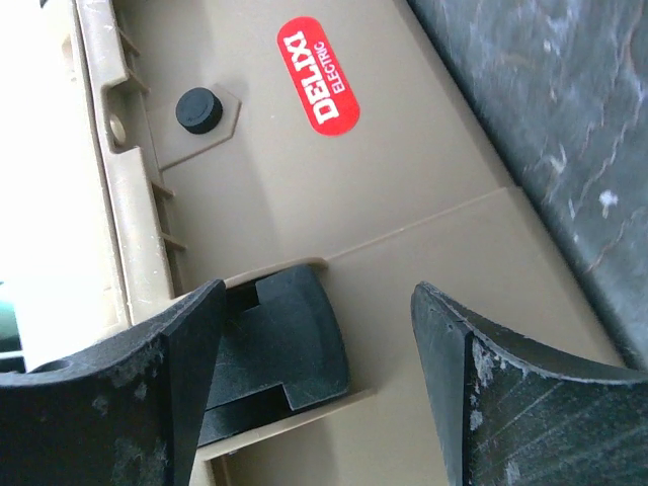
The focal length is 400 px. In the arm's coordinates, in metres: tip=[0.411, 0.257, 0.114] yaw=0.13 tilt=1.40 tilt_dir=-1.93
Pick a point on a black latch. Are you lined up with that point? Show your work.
Black latch: pixel (273, 349)
Where the gripper would land if lowered vertically: (316, 291)
Gap right in the image ≈ 0.011 m, after correcting for the viewing angle (in raw pixels, the point is left of the landing spot)
Gap up in the image ≈ 0.012 m, after correcting for the viewing angle (in raw pixels, the point is below the landing spot)
Image right, in the arm's axes = (cos(yaw), sin(yaw)) = (cos(0.13), sin(0.13)) = (0.992, 0.130)
Image up, in the arm's axes = (-sin(yaw), cos(yaw)) = (-0.130, 0.992)
Move = gap right × image right + gap up × image up = 0.011 × (0.992, 0.130) + 0.012 × (-0.130, 0.992) = (0.009, 0.013) m
Target = tip + move = (0.411, 0.257) + (0.009, 0.013) = (0.420, 0.270) m
Distance to move = √(0.009² + 0.013²) = 0.016 m
Lined up (within 0.02 m)? 0.016 < 0.02, so yes
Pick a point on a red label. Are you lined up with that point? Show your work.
Red label: pixel (319, 89)
Where the gripper would land if lowered vertically: (316, 291)
Gap right in the image ≈ -0.066 m
Gap up in the image ≈ -0.099 m, after correcting for the viewing angle (in raw pixels, the point is above the landing spot)
Image right, in the arm's axes = (cos(yaw), sin(yaw)) = (cos(0.13), sin(0.13)) = (0.992, 0.130)
Image up, in the arm's axes = (-sin(yaw), cos(yaw)) = (-0.130, 0.992)
Move = gap right × image right + gap up × image up = -0.066 × (0.992, 0.130) + (-0.099) × (-0.130, 0.992) = (-0.053, -0.107) m
Target = tip + move = (0.411, 0.257) + (-0.053, -0.107) = (0.358, 0.150) m
Distance to move = √((-0.053)² + (-0.107)²) = 0.119 m
Lined up (within 0.02 m)? 0.119 ≥ 0.02, so no
